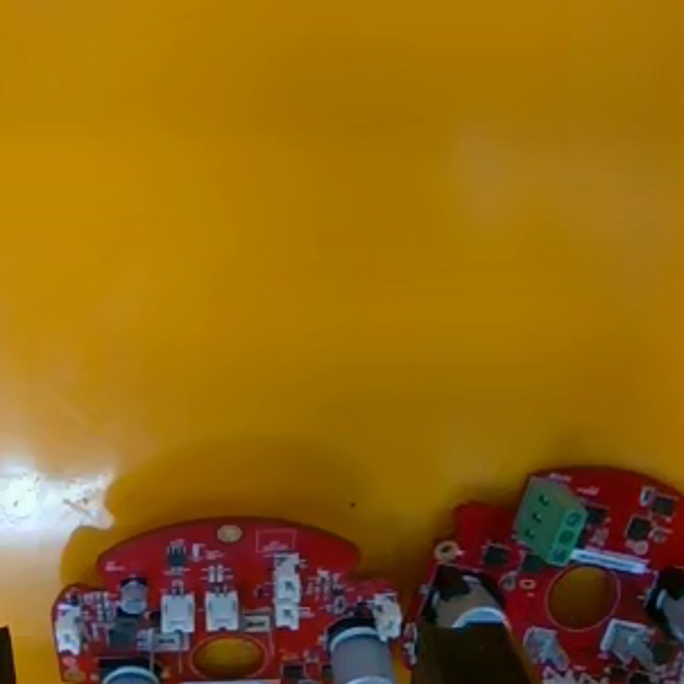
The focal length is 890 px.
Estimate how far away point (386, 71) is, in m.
0.191
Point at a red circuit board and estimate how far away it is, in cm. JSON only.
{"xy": [628, 531], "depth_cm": 23.3}
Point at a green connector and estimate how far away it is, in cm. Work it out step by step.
Pixel: (546, 519)
Edges: (539, 556), (563, 483)
Size in pixels = √((563 - 539)² + (556 - 483)²) = 77 px
True size ≈ 1.9 cm
Depth = focal length × true size / size in pixels = 890 × 1.9 / 77 = 22.0 cm
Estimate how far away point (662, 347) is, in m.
0.218
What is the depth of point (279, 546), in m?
0.218
